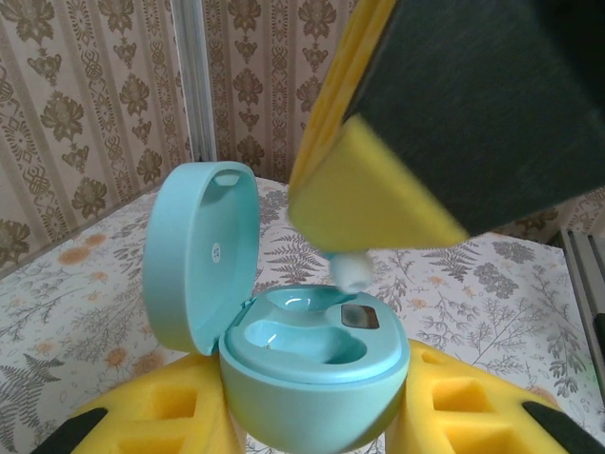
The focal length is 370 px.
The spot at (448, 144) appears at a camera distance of 2.3 inches.
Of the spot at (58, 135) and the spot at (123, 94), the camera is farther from the spot at (123, 94).
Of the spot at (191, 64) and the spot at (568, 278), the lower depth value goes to the spot at (568, 278).
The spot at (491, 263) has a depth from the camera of 21.5 inches.
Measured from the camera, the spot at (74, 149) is 22.8 inches away.
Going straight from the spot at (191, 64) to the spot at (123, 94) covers 6.6 inches.
